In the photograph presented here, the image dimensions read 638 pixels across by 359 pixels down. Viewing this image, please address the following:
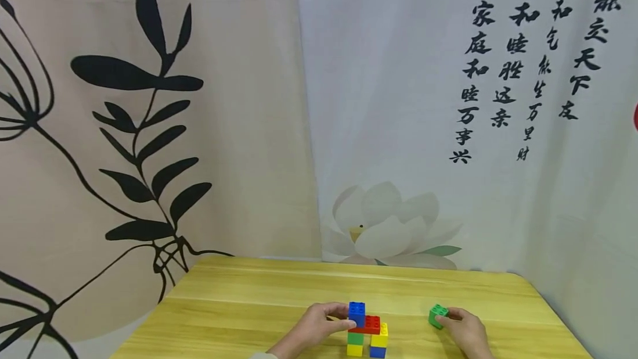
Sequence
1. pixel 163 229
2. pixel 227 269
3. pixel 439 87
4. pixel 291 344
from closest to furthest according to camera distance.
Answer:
pixel 291 344 < pixel 439 87 < pixel 163 229 < pixel 227 269

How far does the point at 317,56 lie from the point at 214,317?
2.267ft

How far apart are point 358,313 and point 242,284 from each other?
380mm

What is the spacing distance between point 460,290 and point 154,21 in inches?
38.92

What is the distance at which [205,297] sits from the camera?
0.713 m

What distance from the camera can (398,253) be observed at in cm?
80.0

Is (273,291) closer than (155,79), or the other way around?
(155,79)

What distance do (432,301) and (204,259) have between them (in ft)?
2.190

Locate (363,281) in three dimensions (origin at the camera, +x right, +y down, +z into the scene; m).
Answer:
(0.128, 0.320, 0.764)

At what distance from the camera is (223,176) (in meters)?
0.759

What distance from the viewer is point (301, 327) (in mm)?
482

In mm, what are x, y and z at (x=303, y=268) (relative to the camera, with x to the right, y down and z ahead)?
(-45, 294, 820)

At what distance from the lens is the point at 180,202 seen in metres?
0.791

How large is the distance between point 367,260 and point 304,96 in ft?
1.799

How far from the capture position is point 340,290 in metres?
0.741

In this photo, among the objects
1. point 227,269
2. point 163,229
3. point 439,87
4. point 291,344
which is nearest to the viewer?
point 291,344

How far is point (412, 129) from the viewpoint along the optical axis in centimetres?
65.4

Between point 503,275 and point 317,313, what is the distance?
1.965 feet

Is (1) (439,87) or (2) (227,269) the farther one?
(2) (227,269)

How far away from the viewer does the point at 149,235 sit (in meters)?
0.675

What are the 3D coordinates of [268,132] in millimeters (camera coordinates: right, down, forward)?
(-119, -125, 680)

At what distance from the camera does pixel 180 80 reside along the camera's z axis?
650mm

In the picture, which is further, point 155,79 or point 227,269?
point 227,269
